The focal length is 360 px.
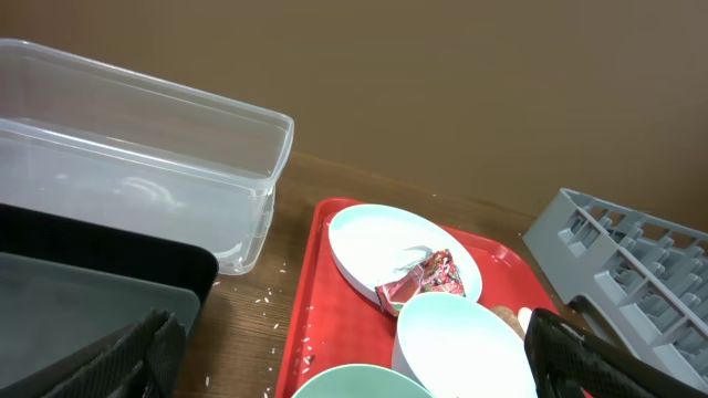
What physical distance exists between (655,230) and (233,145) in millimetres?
690

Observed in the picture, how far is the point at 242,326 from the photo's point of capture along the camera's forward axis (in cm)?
28.5

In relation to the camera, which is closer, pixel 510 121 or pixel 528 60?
pixel 528 60

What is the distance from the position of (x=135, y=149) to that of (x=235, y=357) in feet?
1.005

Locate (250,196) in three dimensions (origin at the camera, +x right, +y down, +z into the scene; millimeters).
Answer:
(-83, -3, 288)

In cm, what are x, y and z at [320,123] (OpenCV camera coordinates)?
(-5.6, -12.6, 59.0)

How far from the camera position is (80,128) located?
426 millimetres

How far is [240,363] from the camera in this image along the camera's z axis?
25.9cm

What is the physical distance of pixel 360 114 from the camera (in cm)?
58.5

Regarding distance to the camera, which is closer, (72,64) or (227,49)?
(72,64)

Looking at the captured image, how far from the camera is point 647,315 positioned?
0.365 meters

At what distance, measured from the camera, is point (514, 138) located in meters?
0.612

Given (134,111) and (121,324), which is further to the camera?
(134,111)

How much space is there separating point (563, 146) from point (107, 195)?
0.662 meters

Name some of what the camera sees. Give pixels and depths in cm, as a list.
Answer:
- plate (376, 239): 43.4 cm
- blue bowl (459, 348): 30.4 cm
- tub (132, 166): 27.2 cm

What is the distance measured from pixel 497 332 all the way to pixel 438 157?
14.77 inches

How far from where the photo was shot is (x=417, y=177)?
0.648 m

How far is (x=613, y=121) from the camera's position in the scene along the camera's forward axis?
0.599 metres
